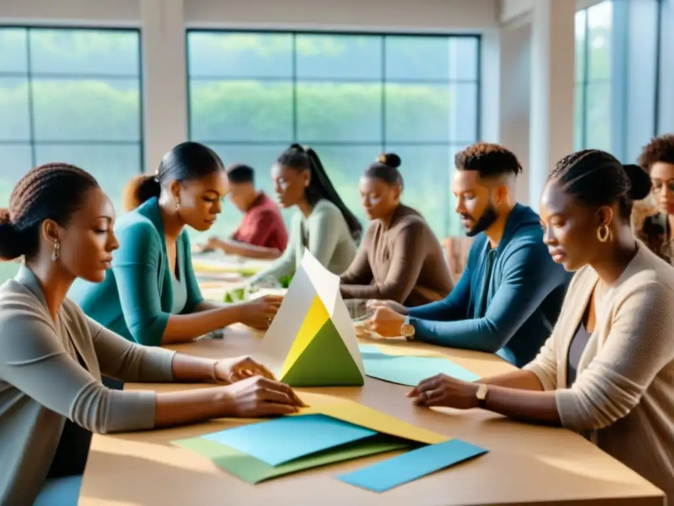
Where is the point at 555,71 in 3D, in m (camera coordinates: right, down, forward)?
(1.68, -1.39, 6.48)

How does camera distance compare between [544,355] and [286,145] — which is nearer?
[544,355]

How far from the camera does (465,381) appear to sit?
5.90 feet

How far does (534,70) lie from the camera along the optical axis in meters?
6.70

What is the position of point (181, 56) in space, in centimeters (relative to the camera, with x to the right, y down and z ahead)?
(-120, -152, 651)

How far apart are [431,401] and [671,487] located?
0.47 meters

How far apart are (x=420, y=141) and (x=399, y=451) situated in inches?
257

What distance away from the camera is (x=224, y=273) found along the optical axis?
4242 mm

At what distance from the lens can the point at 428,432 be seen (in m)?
1.48

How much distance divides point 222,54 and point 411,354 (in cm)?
613

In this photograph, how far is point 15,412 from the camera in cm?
158

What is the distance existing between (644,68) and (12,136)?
550 cm

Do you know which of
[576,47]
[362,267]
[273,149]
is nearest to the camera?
[362,267]

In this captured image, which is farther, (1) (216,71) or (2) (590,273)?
(1) (216,71)

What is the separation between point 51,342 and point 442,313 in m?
1.43

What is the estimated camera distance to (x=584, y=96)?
25.1 feet

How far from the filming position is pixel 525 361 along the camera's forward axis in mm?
2426

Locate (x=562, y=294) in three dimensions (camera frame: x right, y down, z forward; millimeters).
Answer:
(639, 117, 2385)

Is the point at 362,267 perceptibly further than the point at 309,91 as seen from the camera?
No

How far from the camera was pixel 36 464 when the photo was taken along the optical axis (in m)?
1.59

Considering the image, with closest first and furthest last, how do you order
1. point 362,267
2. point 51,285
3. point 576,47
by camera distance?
point 51,285
point 362,267
point 576,47

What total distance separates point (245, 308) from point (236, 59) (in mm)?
5742

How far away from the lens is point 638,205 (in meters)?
3.24
